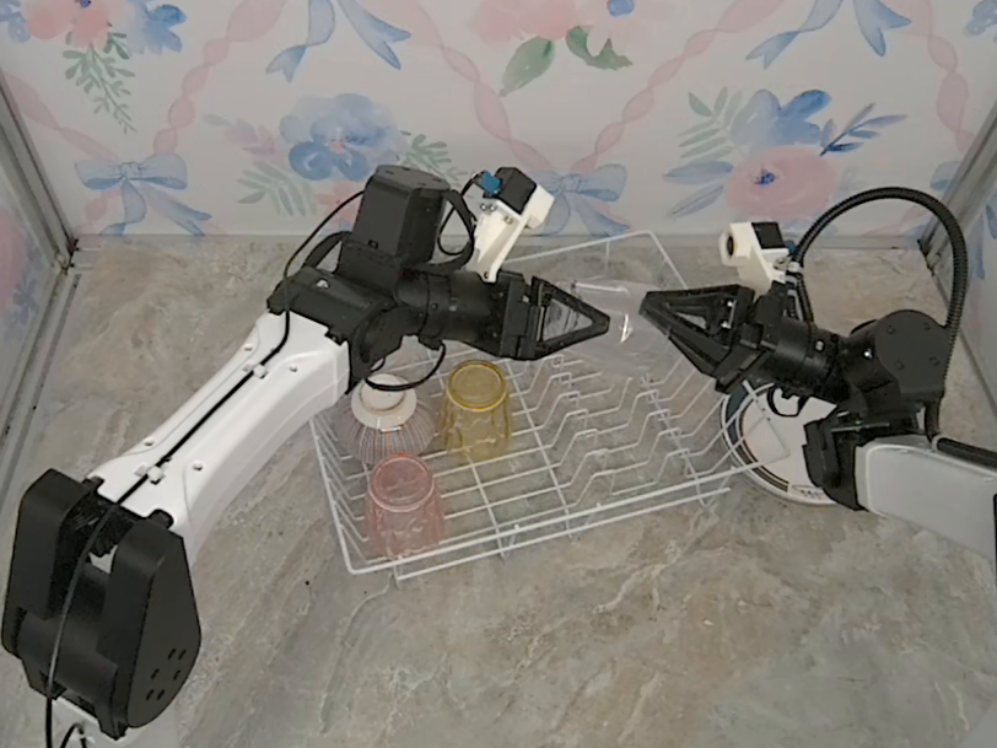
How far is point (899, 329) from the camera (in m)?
0.68
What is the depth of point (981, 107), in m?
1.10
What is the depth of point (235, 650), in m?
0.89
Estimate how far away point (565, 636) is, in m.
0.90
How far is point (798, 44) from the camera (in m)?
1.04
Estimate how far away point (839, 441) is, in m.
0.72
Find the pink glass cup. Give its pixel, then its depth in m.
(404, 514), 0.871 m
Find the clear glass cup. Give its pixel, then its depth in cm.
(710, 584), 92.5 cm
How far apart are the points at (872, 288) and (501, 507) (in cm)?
58.5
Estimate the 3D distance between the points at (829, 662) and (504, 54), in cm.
72.9
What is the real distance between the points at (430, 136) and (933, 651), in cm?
78.7
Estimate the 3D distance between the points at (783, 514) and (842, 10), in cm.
55.6
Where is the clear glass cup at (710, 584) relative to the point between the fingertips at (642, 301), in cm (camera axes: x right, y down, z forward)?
10.1, 27.9, 15.2
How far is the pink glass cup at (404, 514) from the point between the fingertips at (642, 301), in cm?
30.1
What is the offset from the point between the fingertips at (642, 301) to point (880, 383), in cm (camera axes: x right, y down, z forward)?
16.0, 6.5, -8.6
